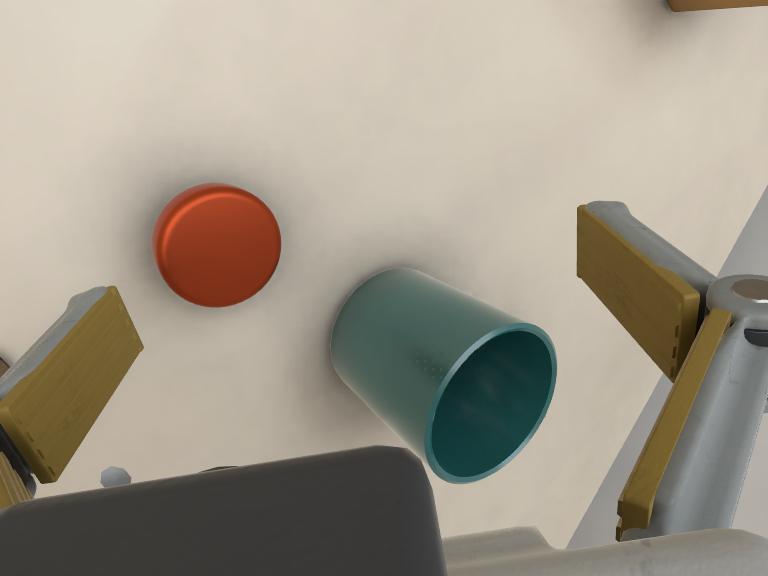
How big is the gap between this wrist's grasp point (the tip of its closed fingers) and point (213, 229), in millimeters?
74

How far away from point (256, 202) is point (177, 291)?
0.048m

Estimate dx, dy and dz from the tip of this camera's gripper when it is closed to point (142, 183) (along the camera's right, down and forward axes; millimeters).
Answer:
(-91, -41, 55)

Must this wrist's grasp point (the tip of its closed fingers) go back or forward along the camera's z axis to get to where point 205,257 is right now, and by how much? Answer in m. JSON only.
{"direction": "forward", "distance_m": 0.044}

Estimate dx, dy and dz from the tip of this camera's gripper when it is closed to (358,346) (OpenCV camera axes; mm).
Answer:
(-3, 34, 108)

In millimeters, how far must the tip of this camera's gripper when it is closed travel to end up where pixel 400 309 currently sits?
102

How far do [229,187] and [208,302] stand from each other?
0.048 meters

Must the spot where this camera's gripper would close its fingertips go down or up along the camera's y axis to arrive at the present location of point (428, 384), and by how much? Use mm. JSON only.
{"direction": "down", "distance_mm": 45}

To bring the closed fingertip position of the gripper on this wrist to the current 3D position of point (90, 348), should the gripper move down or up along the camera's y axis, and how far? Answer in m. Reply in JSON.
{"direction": "down", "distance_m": 0.020}

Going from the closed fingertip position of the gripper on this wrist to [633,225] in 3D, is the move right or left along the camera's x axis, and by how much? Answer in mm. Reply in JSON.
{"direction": "right", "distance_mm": 78}

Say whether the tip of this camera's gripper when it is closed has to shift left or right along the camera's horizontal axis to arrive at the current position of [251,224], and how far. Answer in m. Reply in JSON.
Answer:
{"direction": "left", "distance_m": 0.044}

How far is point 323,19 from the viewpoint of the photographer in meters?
0.247

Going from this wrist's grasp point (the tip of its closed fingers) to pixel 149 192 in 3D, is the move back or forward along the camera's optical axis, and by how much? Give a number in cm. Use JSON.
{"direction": "forward", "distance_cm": 5.7}

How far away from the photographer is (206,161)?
0.239 m

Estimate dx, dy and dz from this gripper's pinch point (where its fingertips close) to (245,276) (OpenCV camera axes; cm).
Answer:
(-4.8, -0.2, 5.7)

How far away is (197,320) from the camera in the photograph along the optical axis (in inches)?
10.27

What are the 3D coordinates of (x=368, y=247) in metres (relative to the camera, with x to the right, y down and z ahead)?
(-0.009, -0.023, 0.303)

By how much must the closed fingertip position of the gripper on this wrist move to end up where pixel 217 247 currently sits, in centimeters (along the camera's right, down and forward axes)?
(-5.7, -1.3, 4.6)

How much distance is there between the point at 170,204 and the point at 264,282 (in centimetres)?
5.0

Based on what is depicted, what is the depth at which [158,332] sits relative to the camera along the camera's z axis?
25.2 cm
